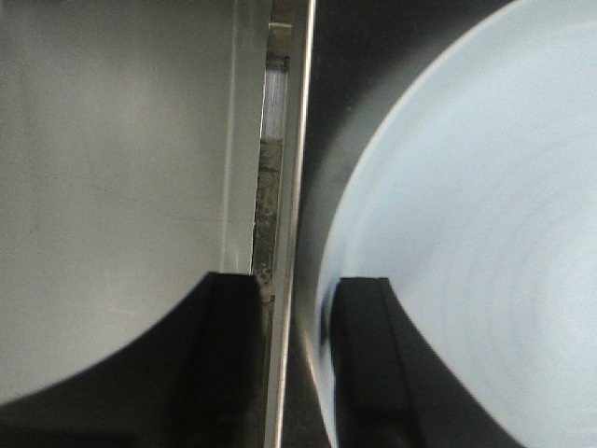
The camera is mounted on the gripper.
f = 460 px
(1) Does the spot at pixel 358,373 fall at a range of less than 45 millimetres from the camera?
Solution: no
(2) Does the spot at pixel 202,388 fall at a range of less than 100 millimetres from the camera?
Solution: yes
(3) Does the spot at pixel 300,427 fall at a range of less than 300 millimetres from the camera?
Solution: yes
(4) Does the spot at pixel 428,425 fall at a range of less than 32 millimetres from the camera?
Solution: no
